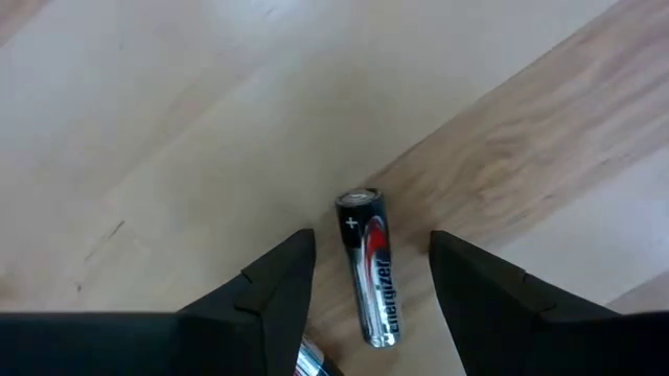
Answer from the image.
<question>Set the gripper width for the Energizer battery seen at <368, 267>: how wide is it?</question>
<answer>1.1 cm</answer>
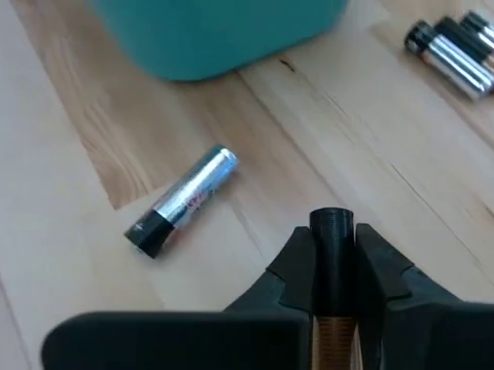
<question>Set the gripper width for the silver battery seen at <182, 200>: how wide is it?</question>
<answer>1.3 cm</answer>
